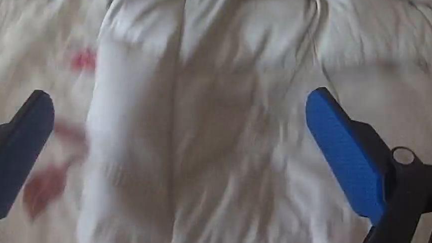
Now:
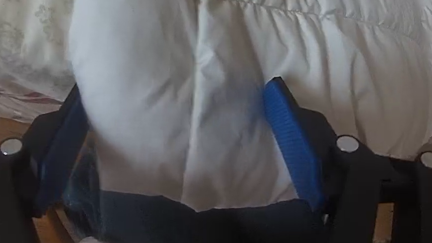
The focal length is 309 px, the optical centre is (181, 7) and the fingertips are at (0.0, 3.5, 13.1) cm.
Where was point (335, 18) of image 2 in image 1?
[326, 227]
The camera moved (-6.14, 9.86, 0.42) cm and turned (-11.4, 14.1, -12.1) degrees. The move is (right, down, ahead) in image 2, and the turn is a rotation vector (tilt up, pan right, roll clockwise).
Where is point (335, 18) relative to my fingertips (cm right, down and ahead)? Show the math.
Same point in image 1: (326, 227)
Lens distortion: noticeable, but triangulation still works here
With the camera's turn undone = (326, 227) rotated by (11.4, -14.1, 12.1) degrees = (197, 149)
Parallax in x = 197 - 335 = -138 px
Pixels from centre = 197 - 181 = 16 px
Depth = (focal length * move right - pixels from centre * move ahead) / parallax = (309 * (-6.14) - 16 * 0.42) / (-138) = (-1897.26 - 6.72) / (-138) = -1903.98 / (-138) = 13.8 cm
Right of the camera ≈ 7.6 cm
Down from the camera ≈ 0.6 cm
Offset = (right, down, depth) - fingertips = (7.6, 0.6, 13.8) - (0.0, 3.5, 13.1) = (7.6, -2.9, 0.7) cm
Is that point where the fingertips would close? no
